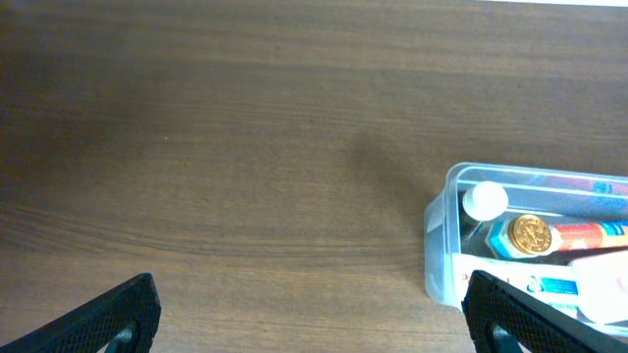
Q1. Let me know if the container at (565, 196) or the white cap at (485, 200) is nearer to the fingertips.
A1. the white cap

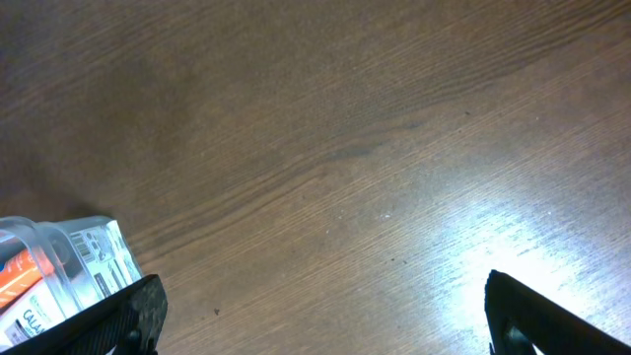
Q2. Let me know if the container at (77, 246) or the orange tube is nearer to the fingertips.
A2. the container

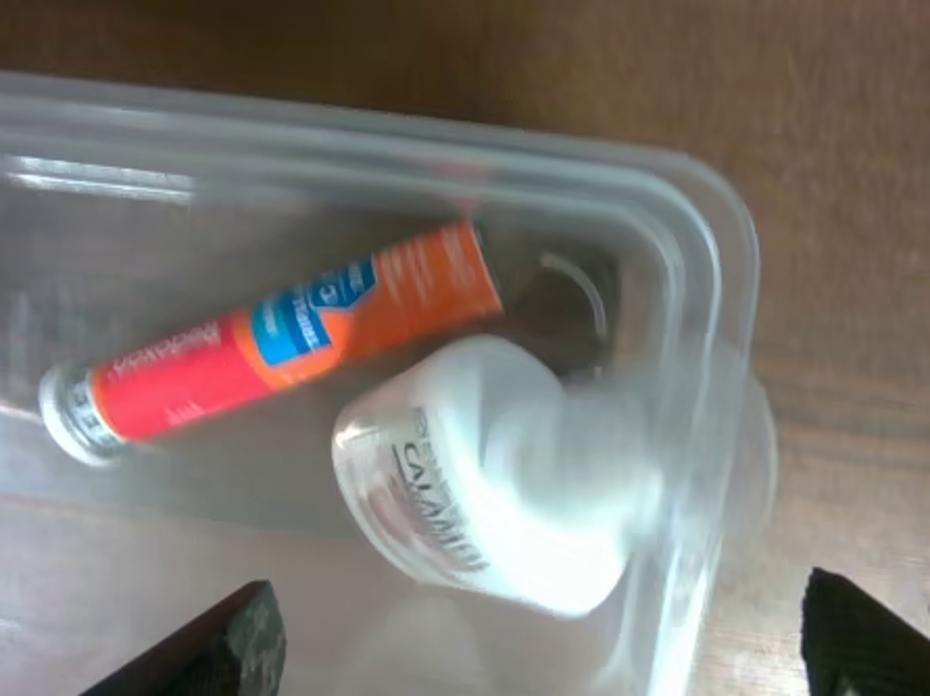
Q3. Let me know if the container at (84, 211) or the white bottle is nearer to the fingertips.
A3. the white bottle

